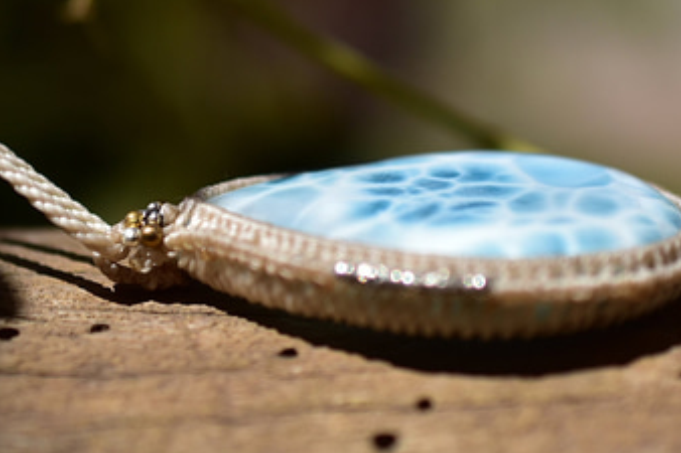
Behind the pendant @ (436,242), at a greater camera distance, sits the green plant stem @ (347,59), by 49mm.
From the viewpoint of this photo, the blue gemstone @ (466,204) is 112mm away.
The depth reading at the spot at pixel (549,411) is 100mm.
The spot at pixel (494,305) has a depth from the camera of 103mm.
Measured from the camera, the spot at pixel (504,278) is 103mm away.
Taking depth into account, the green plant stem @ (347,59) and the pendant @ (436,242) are 53mm apart.
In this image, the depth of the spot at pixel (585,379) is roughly 103mm.
